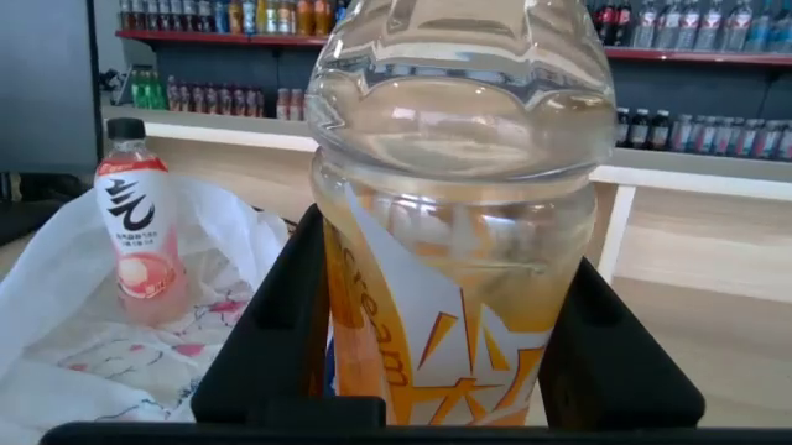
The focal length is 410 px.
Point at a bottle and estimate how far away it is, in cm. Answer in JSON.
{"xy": [133, 186], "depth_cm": 37.0}
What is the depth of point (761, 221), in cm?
48.7
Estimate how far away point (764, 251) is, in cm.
49.9
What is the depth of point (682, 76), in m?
1.618
